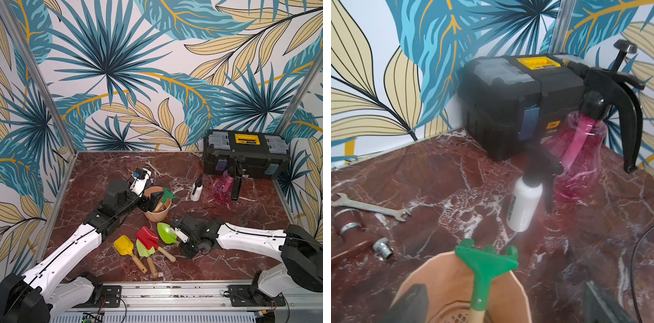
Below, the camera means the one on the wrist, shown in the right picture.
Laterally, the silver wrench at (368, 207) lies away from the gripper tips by 25.2 cm to the left.
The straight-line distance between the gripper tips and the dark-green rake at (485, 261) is 14.4 cm.
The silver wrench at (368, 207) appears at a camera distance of 38.8 cm.
